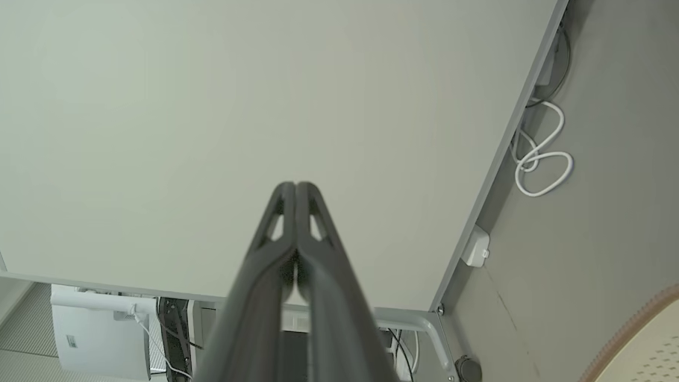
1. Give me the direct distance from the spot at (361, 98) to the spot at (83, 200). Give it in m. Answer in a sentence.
A straight line from the spot at (361, 98) to the spot at (83, 200) would be 0.674 meters long.
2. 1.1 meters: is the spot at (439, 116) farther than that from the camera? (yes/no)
no
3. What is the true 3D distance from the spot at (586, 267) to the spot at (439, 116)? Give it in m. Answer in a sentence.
As the crow flies, the spot at (586, 267) to the spot at (439, 116) is 0.370 meters.
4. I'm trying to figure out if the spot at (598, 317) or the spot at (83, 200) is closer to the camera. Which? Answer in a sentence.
Of the spot at (598, 317) and the spot at (83, 200), the shallower in depth is the spot at (598, 317).
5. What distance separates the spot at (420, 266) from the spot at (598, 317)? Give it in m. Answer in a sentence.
The distance of the spot at (420, 266) from the spot at (598, 317) is about 0.411 meters.
